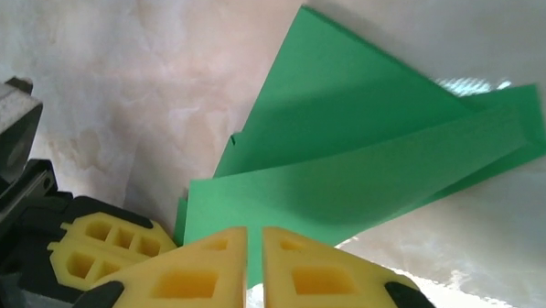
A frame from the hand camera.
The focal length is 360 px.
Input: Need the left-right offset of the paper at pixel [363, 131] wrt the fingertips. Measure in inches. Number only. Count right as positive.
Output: 1.3
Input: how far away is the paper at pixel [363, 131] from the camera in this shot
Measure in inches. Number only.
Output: 4.4
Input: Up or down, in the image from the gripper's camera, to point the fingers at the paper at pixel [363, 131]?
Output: up
